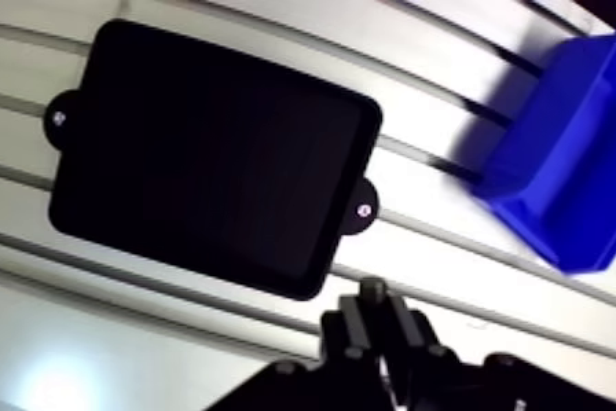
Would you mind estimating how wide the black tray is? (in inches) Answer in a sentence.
Width-wise, the black tray comes in at 5.9 inches.
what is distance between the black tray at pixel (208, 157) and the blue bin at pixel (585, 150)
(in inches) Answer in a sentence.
The distance from the black tray to the blue bin is 12.1 inches.
